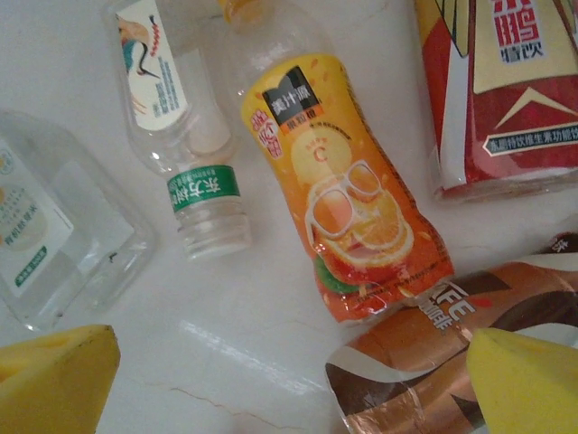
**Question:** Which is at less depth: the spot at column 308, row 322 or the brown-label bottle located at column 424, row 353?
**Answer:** The brown-label bottle located at column 424, row 353 sits closer.

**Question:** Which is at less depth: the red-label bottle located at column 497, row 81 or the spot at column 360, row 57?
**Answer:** The red-label bottle located at column 497, row 81 sits closer.

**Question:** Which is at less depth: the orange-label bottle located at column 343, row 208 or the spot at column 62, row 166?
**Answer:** The orange-label bottle located at column 343, row 208 sits closer.

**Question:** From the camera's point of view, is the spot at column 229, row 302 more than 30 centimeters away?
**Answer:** No.

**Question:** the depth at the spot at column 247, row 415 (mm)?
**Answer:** About 224 millimeters.

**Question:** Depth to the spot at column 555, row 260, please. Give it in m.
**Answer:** 0.158 meters from the camera.

